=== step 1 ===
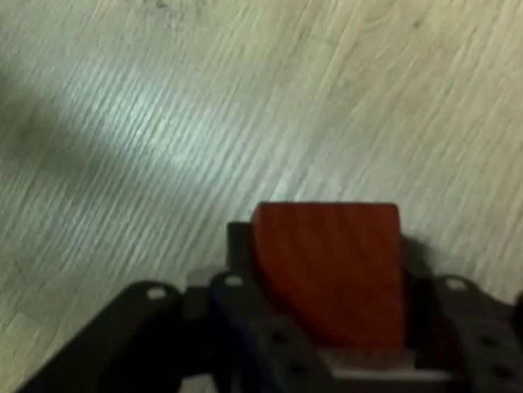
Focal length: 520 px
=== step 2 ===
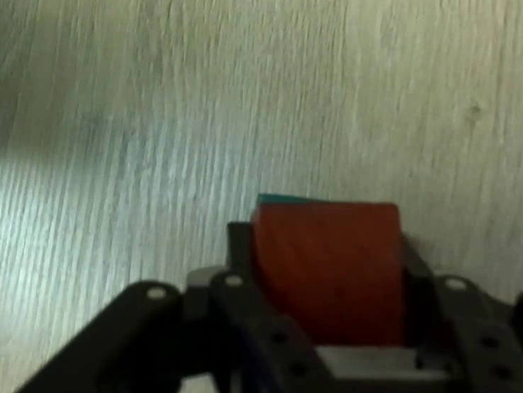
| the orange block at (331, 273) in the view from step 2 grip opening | 3.9 cm |
